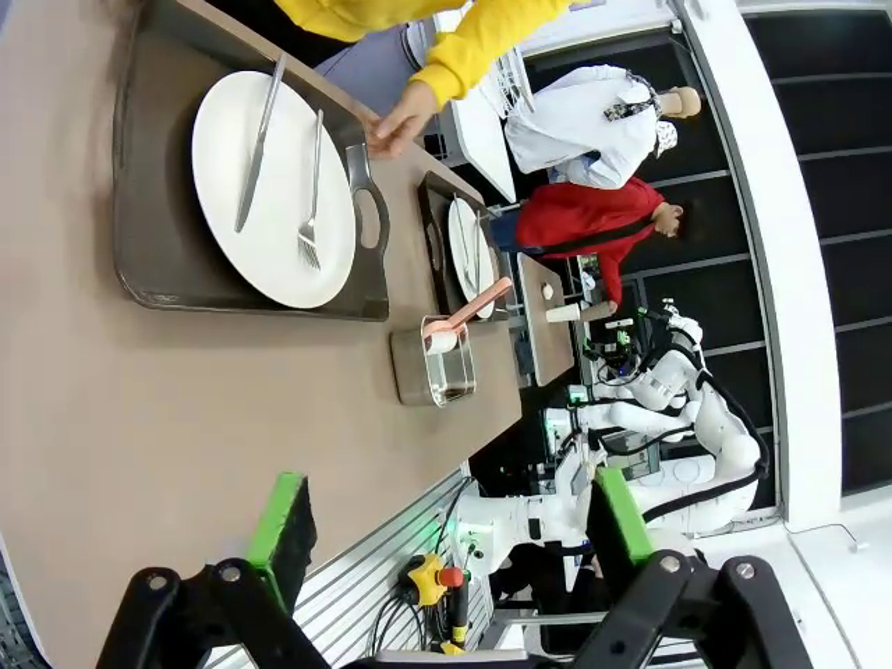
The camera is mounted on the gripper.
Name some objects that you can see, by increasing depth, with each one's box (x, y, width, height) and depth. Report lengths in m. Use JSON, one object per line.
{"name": "dark gray tray", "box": [113, 0, 276, 321], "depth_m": 0.358}
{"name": "silver knife", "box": [234, 53, 52, 180], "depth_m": 0.445}
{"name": "white plate", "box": [192, 71, 163, 237], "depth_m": 0.459}
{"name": "silver fork", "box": [298, 110, 25, 159], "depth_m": 0.532}
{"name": "square metal container", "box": [390, 316, 87, 91], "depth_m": 0.657}
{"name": "pink handled utensil", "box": [422, 277, 91, 62], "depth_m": 0.710}
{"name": "dark gray tray", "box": [418, 173, 91, 149], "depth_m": 0.940}
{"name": "white plate", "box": [447, 198, 48, 121], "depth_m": 1.022}
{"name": "white cup", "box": [545, 302, 36, 21], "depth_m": 2.658}

